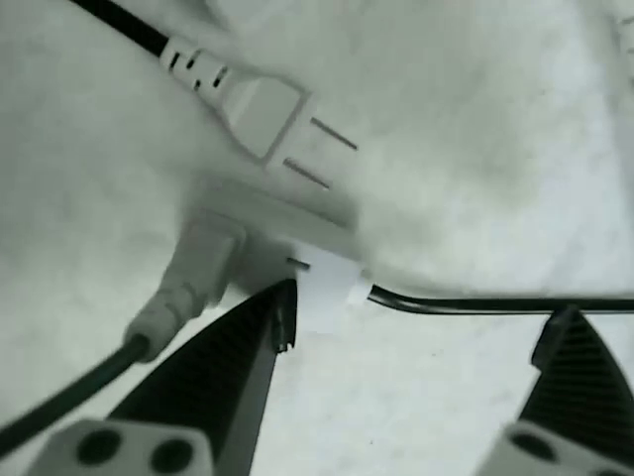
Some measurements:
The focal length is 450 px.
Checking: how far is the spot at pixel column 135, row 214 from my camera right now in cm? 12.3 cm
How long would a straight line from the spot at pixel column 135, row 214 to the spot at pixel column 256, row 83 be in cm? 4.9 cm
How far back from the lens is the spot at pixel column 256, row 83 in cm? 11.1 cm
